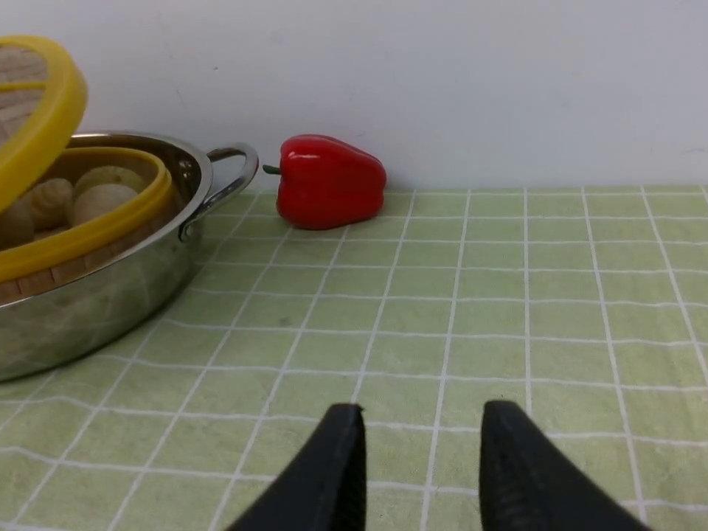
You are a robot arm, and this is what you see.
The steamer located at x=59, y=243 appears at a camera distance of 0.389 m.
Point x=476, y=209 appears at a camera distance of 0.548 m.
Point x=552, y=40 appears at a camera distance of 0.504 m.
